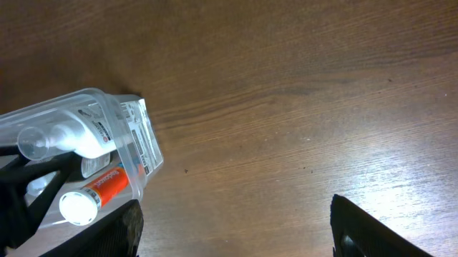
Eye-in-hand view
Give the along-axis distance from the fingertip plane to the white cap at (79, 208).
8.0 centimetres
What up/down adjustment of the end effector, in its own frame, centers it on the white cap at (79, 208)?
Down: 7.6 centimetres
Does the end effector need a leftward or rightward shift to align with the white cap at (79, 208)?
Left
